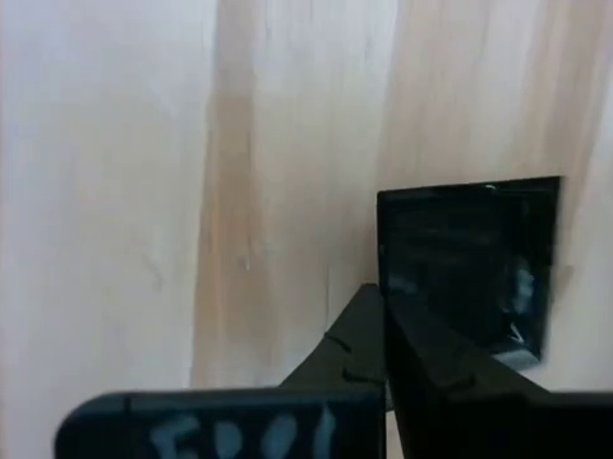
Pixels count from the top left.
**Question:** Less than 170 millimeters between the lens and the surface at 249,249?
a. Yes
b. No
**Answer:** a

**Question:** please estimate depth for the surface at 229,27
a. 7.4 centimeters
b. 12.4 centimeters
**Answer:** b

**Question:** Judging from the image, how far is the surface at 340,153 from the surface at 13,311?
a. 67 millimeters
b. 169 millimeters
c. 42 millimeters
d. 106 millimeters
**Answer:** d

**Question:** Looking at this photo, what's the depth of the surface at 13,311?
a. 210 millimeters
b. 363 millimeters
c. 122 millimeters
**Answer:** c

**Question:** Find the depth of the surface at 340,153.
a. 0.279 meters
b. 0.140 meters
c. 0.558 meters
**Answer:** b

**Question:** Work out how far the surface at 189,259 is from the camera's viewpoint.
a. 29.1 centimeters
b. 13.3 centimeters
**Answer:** b

